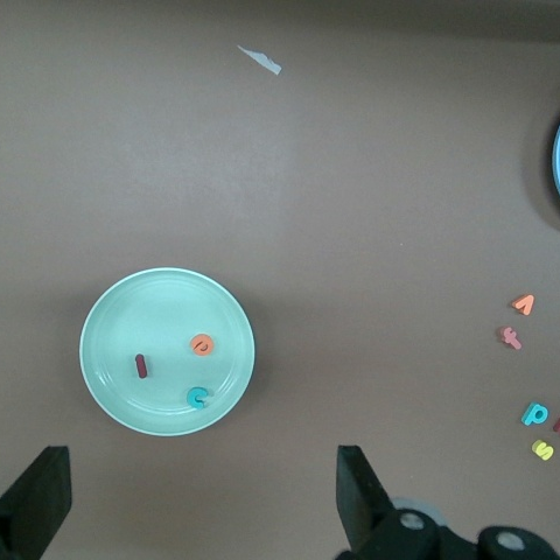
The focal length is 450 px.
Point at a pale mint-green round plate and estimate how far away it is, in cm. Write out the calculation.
Position in the image: (151, 314)
Opposite edges: (79, 352), (253, 352)
Size in the image = 253 − 79 = 174 px
Real size ≈ 19.7 cm
Depth = focal length × real size ÷ size in the image = 450 × 19.7 ÷ 174 = 50.9 cm
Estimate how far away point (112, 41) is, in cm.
49.0
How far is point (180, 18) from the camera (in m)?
0.493
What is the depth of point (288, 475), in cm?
57.4
